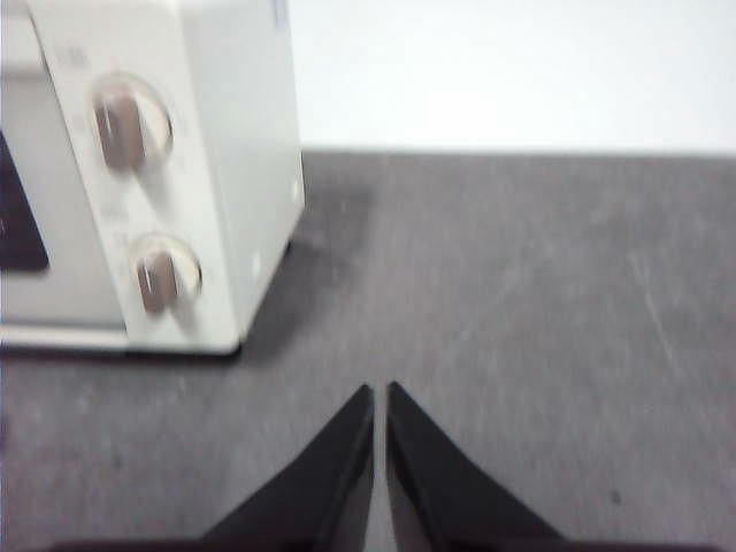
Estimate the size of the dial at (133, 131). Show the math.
Real size ≈ 4.0 cm
Edges: (125, 76), (139, 170)
Size in pixels = √((139 - 125)² + (170 - 76)²) = 95 px
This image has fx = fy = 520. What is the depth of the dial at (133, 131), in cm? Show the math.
Distance = focal length × real size / size in pixels = 520 × 4.0 / 95 = 21.9 cm
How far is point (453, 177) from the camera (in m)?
0.62
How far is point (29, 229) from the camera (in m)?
0.27
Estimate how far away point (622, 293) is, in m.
0.40
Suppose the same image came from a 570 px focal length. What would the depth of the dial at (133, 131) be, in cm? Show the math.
Distance = focal length × real size / size in pixels = 570 × 4.0 / 95 = 24.0 cm
